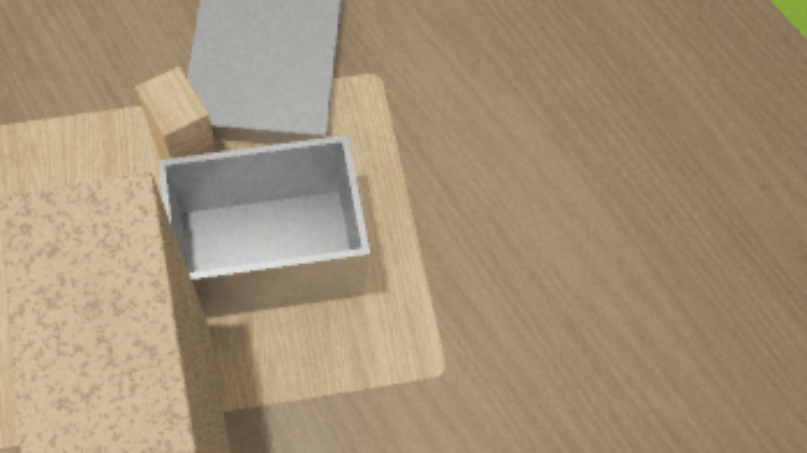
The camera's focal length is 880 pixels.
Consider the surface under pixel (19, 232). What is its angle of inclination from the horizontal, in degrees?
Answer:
Around 0 deg.
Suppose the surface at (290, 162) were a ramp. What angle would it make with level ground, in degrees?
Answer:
Around 90 deg.
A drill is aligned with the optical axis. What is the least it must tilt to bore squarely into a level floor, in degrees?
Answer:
Around 25 deg.
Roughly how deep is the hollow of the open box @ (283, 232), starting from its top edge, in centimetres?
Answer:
Around 8.2 cm.
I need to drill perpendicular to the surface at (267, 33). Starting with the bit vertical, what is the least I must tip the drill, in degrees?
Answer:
Around 0 deg.
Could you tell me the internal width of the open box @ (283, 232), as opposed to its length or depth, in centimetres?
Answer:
Around 8.4 cm.
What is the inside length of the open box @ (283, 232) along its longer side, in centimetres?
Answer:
Around 12.8 cm.
